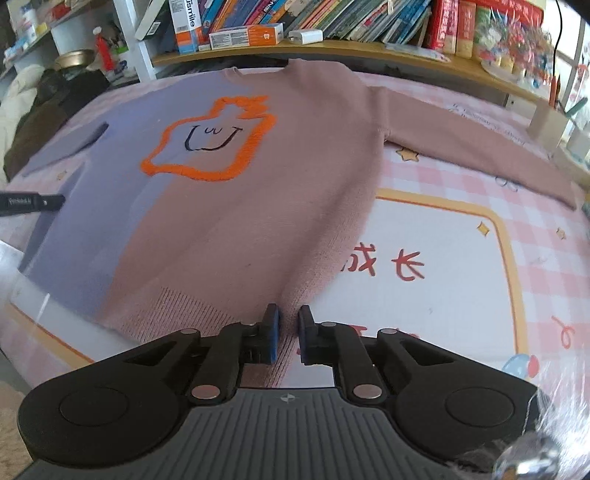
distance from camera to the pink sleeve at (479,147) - 26.2 cm
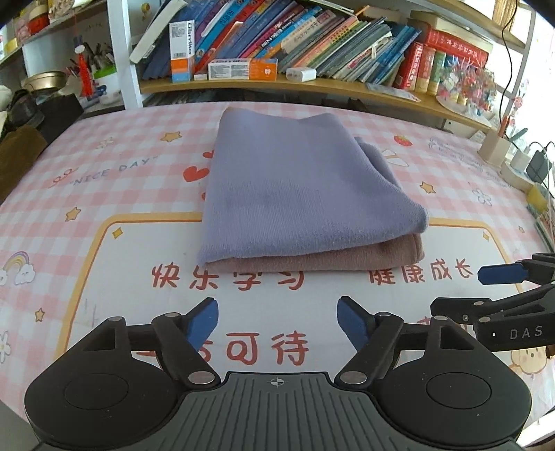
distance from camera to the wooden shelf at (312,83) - 48.0 cm
